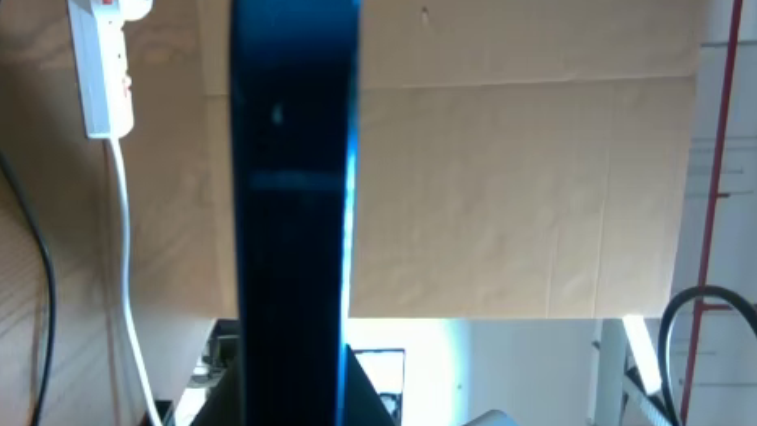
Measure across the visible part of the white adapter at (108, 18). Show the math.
Real size ~ 6.2 cm
Edge pixels: (71, 24), (147, 13)
Size in the image = sqrt((147 - 71)**2 + (24 - 13)**2) = 77 px
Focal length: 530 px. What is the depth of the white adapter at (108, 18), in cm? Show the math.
Depth = focal length * real size / size in the image = 530 * 6.2 / 77 = 42.7 cm
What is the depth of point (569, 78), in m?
0.819
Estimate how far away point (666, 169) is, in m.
0.832
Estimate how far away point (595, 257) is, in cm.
87.7
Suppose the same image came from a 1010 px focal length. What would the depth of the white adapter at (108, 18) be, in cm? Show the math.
Depth = focal length * real size / size in the image = 1010 * 6.2 / 77 = 81.3 cm
